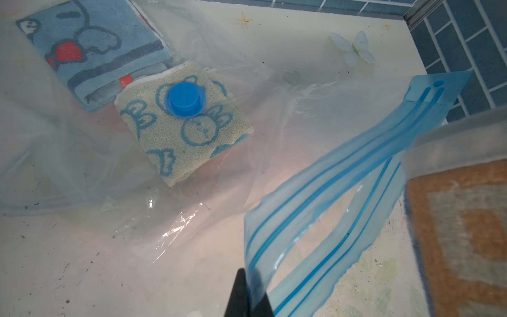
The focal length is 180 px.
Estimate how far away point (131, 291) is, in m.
0.204
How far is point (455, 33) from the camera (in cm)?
43.3
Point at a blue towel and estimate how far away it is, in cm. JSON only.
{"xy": [101, 46], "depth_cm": 23.0}
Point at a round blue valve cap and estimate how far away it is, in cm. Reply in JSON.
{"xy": [185, 97], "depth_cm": 22.2}
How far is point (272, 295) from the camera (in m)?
0.241
